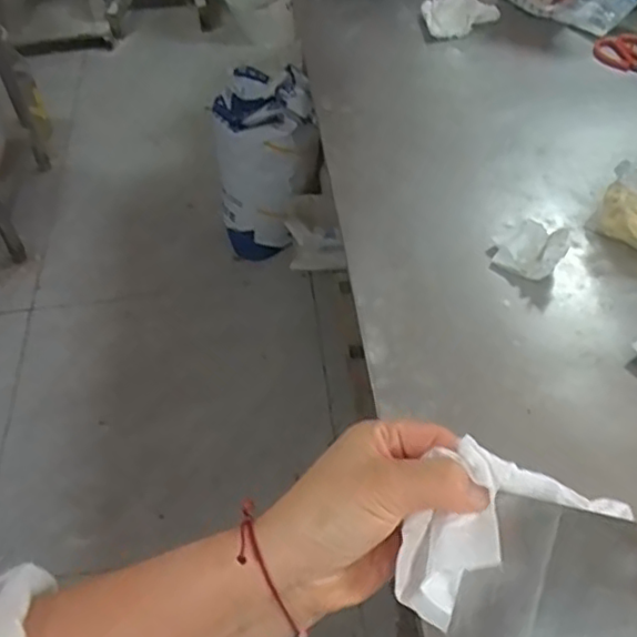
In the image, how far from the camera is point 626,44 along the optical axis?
1051mm

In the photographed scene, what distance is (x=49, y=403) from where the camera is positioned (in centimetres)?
146.5

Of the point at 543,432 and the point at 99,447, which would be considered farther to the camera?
the point at 99,447

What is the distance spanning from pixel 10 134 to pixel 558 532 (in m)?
1.64

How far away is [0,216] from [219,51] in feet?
2.70

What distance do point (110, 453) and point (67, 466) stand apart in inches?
3.56

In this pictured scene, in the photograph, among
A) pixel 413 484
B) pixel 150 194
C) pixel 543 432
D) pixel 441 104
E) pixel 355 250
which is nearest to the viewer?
pixel 413 484

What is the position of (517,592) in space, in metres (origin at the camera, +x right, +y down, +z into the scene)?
(0.080, 0.110, 0.279)

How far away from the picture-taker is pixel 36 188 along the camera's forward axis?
64.56 inches

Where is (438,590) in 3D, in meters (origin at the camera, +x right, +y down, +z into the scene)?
(0.051, 0.116, 0.296)

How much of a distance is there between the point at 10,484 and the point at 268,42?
1392mm

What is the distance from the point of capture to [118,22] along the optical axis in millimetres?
2042

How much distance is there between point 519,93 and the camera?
39.89 inches

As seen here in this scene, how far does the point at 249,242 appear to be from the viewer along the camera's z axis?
169.9 centimetres

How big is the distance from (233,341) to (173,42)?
3.164ft

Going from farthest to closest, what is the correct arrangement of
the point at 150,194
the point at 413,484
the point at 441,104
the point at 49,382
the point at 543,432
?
the point at 150,194 > the point at 49,382 > the point at 441,104 > the point at 543,432 > the point at 413,484

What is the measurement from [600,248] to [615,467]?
290mm

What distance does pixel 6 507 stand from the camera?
1438 millimetres

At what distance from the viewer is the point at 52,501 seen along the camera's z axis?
4.858 ft

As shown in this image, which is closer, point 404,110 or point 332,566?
point 332,566

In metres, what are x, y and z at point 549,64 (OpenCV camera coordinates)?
(0.353, -0.386, 1.054)

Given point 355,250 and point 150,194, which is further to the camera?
point 150,194

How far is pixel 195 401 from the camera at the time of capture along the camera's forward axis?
5.223 feet
